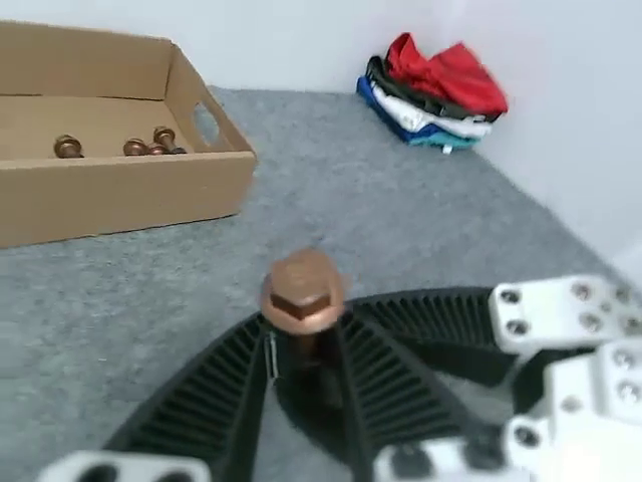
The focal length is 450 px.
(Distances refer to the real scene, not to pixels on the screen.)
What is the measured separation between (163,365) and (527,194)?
59.0 centimetres

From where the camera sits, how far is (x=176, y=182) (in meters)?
0.33

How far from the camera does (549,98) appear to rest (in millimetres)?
636

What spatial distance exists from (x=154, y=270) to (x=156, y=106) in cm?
22.0

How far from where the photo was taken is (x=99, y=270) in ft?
1.03

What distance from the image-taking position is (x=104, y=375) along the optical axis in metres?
0.27

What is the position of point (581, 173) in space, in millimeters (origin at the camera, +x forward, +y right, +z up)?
(623, 358, 92)

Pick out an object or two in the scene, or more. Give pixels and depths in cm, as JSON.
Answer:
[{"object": "bolt", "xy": [302, 291], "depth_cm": 10.5}]

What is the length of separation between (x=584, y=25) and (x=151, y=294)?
0.62 meters

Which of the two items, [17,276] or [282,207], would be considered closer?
[17,276]

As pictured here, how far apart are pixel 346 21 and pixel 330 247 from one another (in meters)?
0.36

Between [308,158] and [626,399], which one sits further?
[308,158]

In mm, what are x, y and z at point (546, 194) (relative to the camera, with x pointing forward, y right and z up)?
(664, 331, 68)

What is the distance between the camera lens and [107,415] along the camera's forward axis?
9.95 inches

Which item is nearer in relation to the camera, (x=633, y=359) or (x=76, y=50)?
(x=633, y=359)

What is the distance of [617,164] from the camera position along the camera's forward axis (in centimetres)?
58.7

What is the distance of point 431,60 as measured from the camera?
27.73 inches

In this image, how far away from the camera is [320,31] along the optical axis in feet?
1.97
